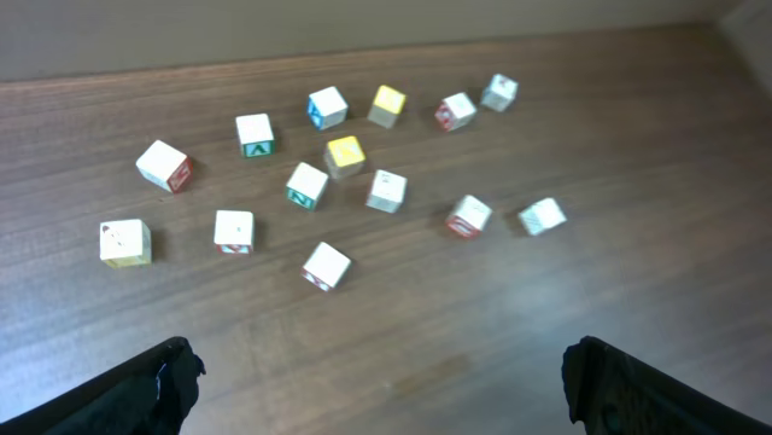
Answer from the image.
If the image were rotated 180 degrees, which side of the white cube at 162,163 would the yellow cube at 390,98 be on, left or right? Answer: left
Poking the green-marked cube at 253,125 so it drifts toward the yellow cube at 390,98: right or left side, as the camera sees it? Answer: left
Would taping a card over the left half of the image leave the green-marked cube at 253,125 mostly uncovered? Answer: no
